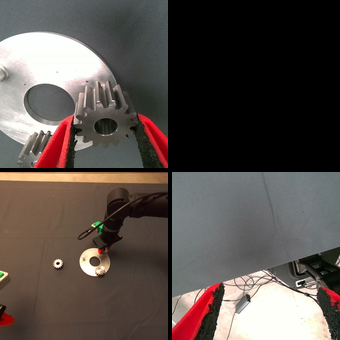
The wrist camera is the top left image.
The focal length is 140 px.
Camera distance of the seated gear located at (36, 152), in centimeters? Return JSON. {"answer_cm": 12.9}
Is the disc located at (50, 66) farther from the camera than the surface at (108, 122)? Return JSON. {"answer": true}
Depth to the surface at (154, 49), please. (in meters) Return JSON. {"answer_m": 0.108}
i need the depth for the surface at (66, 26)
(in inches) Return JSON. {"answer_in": 4.2}
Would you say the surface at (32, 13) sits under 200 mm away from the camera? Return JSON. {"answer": true}
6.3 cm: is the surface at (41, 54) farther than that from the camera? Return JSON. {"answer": true}
